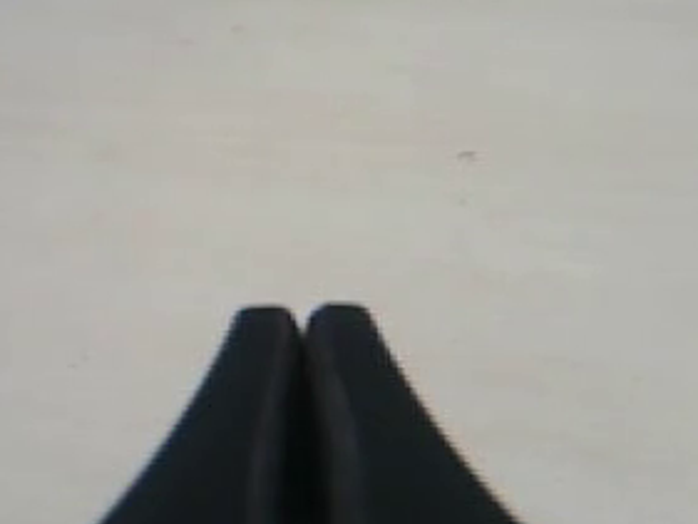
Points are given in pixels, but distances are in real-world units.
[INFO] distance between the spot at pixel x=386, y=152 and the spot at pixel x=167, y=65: 13.3 cm
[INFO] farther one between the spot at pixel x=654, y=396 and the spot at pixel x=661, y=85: The spot at pixel x=661, y=85
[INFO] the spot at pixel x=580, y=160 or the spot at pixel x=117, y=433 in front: The spot at pixel x=117, y=433
